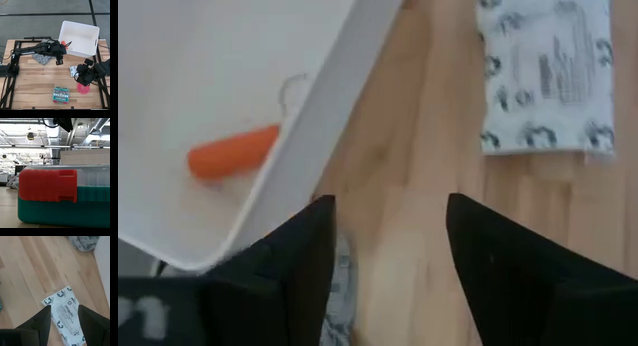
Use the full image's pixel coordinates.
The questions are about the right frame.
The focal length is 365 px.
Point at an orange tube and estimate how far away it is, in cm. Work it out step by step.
Location: (232, 153)
Edges: (231, 137), (241, 173)
Apparent size = √((241 − 231)² + (173 − 137)²) = 37 px
Real size ≈ 4.2 cm
Distance from the camera = focal length × real size / apparent size = 365 × 4.2 / 37 = 41.4 cm
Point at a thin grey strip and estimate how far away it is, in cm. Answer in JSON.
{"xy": [281, 95], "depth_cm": 41.9}
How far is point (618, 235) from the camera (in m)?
0.324
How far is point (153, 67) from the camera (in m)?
0.425
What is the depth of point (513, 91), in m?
0.345
